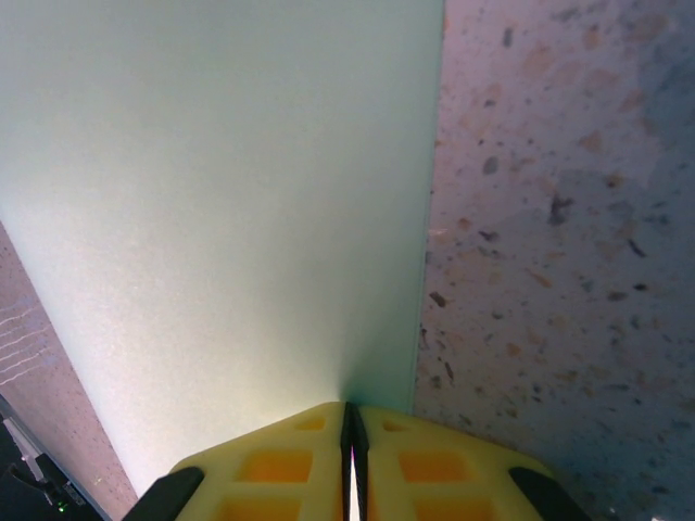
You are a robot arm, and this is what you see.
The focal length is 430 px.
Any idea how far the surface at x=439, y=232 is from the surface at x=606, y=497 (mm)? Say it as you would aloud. Forty-seven millimetres.
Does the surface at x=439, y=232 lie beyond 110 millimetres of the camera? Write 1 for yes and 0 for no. 0
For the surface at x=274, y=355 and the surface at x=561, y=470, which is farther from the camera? The surface at x=274, y=355.
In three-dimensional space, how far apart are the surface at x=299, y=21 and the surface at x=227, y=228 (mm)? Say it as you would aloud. Forty-five millimetres.
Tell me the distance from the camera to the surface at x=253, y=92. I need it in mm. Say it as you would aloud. Seventy-four millimetres.
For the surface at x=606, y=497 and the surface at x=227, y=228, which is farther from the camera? The surface at x=227, y=228.
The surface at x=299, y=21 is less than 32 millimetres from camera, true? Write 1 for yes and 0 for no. 0
